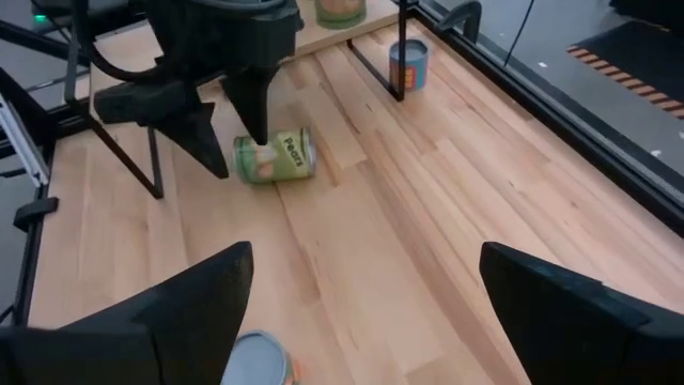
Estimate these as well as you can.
Input: Between the claim that the green can at <281, 160> is further left than the small blue can at <417, 48> and the claim that the small blue can at <417, 48> is further left than the green can at <281, 160>, which is mistaken, the second claim or the first claim?
Options: the first claim | the second claim
Output: the second claim
Input: If you rotated this photo by 180 degrees, would the small blue can at <417, 48> be the lower of the two, compared with the green can at <281, 160>?
Options: no | yes
Output: yes
